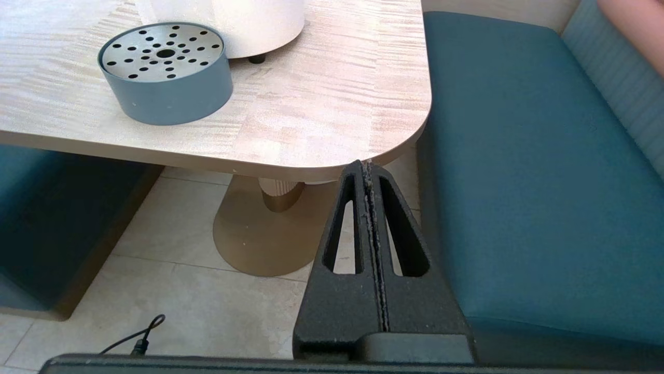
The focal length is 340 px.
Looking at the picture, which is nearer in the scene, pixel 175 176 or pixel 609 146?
pixel 609 146

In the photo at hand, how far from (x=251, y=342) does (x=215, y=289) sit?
0.613 feet

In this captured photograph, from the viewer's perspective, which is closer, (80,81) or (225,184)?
(80,81)

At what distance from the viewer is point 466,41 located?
1.055m

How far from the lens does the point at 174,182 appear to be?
1.198m

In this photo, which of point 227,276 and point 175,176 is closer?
point 227,276

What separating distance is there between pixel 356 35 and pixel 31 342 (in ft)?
3.559

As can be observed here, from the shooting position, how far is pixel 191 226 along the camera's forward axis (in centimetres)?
108.0

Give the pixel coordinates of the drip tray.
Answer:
(166, 72)

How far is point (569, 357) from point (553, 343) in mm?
69

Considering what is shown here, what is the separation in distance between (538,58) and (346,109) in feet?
3.035

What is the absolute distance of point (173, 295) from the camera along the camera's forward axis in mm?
937

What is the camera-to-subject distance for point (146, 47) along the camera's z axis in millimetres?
339

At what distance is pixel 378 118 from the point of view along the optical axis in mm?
358

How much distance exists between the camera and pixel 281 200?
1100mm

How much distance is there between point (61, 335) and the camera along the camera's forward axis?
868 mm

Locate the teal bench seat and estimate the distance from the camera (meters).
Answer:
[534,172], 0.692 meters

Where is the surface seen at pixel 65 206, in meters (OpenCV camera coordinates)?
(-0.640, 0.043, 0.798)

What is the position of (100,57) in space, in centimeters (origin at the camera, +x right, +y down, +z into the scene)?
(-22.6, -12.8, 32.5)
